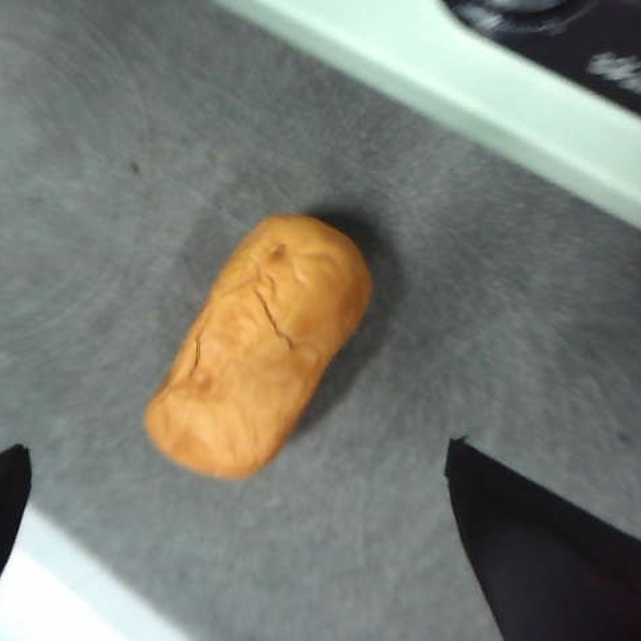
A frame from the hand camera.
(1) how far do I still have to push forward to be even with the potato at column 290, row 294
Tell me briefly.
Solution: About 2.6 inches along the axis.
(2) Where's the potato at column 290, row 294 relative to the claw, left or right? Tell me briefly.
Solution: Right.
